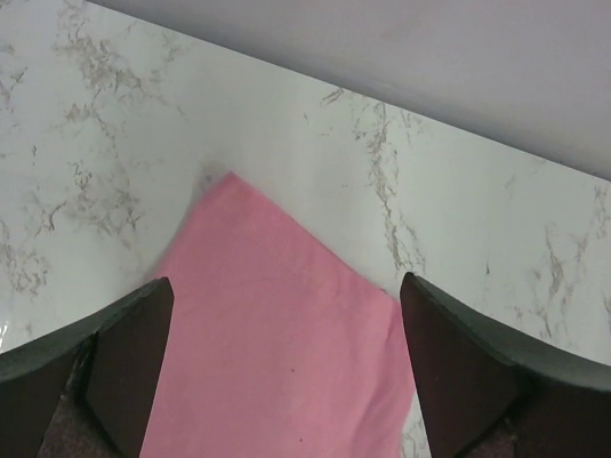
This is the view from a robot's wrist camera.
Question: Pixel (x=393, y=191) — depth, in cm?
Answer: 28.2 centimetres

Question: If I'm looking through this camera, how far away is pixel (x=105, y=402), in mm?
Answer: 94 millimetres

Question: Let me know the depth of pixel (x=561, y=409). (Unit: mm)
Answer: 62 millimetres

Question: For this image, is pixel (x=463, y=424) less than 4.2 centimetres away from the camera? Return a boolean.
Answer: False

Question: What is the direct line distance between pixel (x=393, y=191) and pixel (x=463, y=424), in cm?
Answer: 19.8 centimetres

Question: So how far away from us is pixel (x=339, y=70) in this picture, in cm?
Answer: 26.4 centimetres

